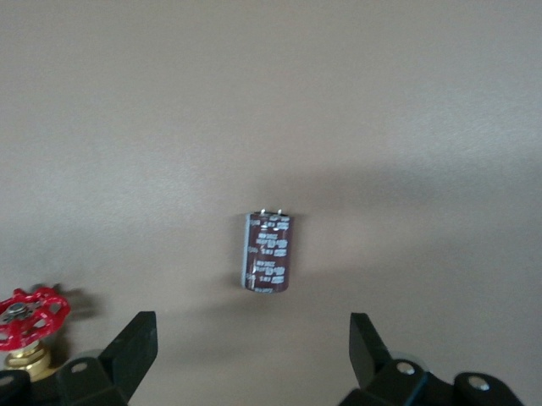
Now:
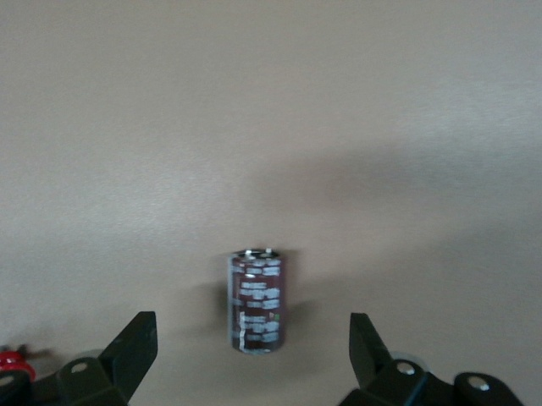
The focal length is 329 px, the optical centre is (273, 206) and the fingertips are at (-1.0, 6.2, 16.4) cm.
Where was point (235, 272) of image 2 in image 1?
[252, 225]
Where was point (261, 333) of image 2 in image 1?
[271, 276]
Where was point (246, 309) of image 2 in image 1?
[259, 255]
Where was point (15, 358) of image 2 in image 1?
[53, 292]
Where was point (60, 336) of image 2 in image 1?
[91, 277]
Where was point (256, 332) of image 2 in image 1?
[266, 275]
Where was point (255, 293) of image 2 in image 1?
[268, 243]
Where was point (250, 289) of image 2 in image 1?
[264, 239]
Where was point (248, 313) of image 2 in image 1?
[261, 259]
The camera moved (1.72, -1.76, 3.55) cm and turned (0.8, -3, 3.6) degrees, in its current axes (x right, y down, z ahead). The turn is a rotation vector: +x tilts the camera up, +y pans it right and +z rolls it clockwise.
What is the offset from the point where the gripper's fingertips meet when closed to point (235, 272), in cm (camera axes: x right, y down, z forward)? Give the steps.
Match in image 1: (252, 225)
Lens distortion: small
With the camera's turn undone = (252, 225) rotated by (-0.8, 3, -3.6) degrees = (271, 230)
Disparity in y = 230 - 272 = -42 px
Pixels from centre = 230 - 206 = 24 px
Depth = (focal length * move down - pixels from centre * move ahead) / disparity = (329 * (-1.76) - 24 * 3.55) / (-42) = (-579.04 - 85.2) / (-42) = -664.24 / (-42) = 15.8 cm
Right of the camera = (x - centre x) * depth / focal length = (235 - 273) * 15.8 / 329 = -1.8 cm
Down from the camera = (y - centre y) * depth / focal length = (272 - 206) * 15.8 / 329 = 3.2 cm
Offset = (right, down, depth) - fingertips = (-1.8, 3.2, 15.8) - (-1.0, 6.2, 16.4) = (-0.8, -3.0, -0.6) cm
Between the fingers? no
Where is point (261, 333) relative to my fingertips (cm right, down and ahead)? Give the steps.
Match in image 1: (271, 276)
Lens distortion: small
With the camera's turn undone = (271, 276) rotated by (-0.8, 3, -3.6) degrees = (293, 280)
Disparity in y = 280 - 333 = -53 px
Pixels from centre = 280 - 206 = 74 px
Depth = (focal length * move down - pixels from centre * move ahead) / disparity = (329 * (-1.76) - 74 * 3.55) / (-53) = (-579.04 - 262.7) / (-53) = -841.74 / (-53) = 15.9 cm
Right of the camera = (x - centre x) * depth / focal length = (261 - 273) * 15.9 / 329 = -0.6 cm
Down from the camera = (y - centre y) * depth / focal length = (333 - 206) * 15.9 / 329 = 6.1 cm
Offset = (right, down, depth) - fingertips = (-0.6, 6.1, 15.9) - (-1.0, 6.2, 16.4) = (0.4, -0.1, -0.5) cm
Between the fingers? yes
